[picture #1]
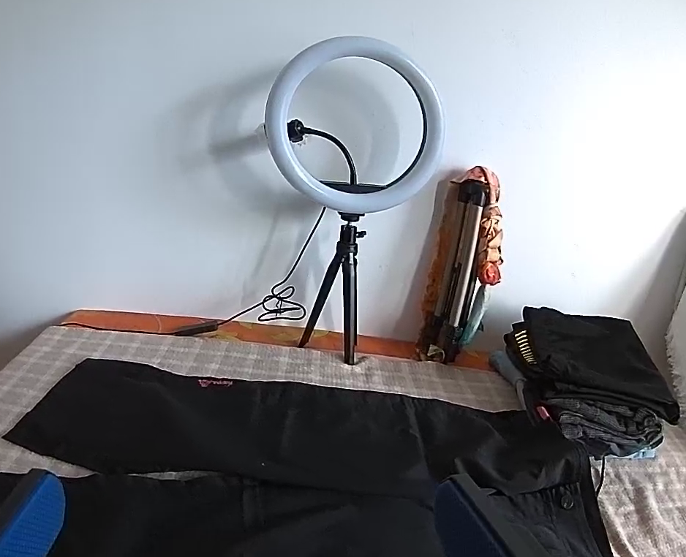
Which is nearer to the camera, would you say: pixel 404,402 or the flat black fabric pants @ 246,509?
The flat black fabric pants @ 246,509.
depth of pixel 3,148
64.1 centimeters.
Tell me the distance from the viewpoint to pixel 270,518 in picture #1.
36.7 centimeters.
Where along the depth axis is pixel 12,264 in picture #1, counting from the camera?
71.6 centimeters.
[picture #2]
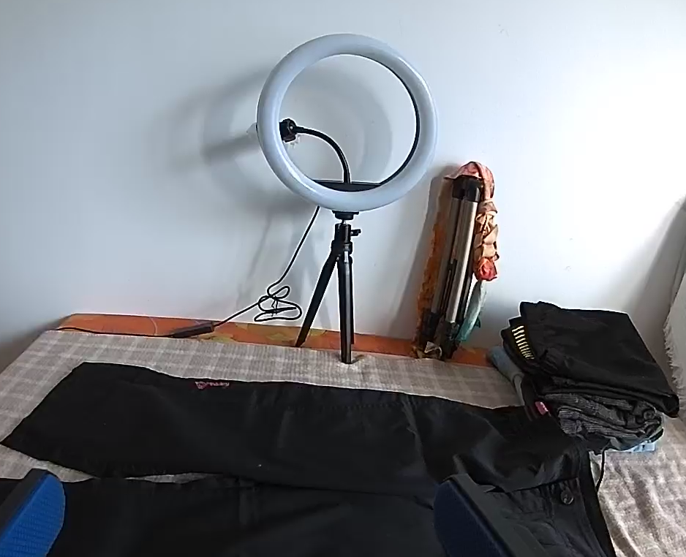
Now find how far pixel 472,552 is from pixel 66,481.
44.2 centimeters.
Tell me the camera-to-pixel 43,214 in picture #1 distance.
69.2 centimeters.
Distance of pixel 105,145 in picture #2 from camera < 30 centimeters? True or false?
False.
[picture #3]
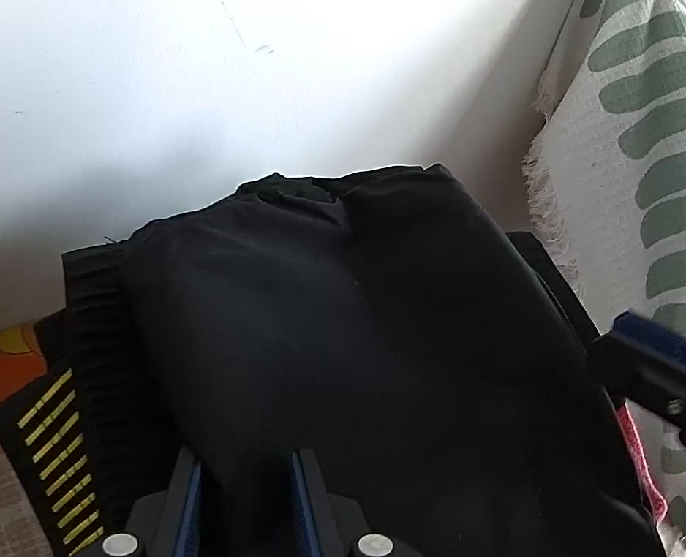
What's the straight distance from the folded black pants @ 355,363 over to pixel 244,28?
19.0 centimeters.
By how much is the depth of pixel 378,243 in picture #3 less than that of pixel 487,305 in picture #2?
60.1 centimeters.
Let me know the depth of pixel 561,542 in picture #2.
37.7 centimeters.
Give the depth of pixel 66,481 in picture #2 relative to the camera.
36.1 centimeters.
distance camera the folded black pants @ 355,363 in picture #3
14.6 centimeters.
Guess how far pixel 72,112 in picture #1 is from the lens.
63.9 centimeters.
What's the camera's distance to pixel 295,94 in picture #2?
66.1 centimeters.
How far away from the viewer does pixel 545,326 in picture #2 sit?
66.2 centimeters.
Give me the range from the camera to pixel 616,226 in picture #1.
74.1 centimeters.
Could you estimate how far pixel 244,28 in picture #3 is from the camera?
21.8 centimeters.
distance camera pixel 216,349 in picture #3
12.3 centimeters.
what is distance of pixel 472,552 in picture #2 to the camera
8.4 centimeters.
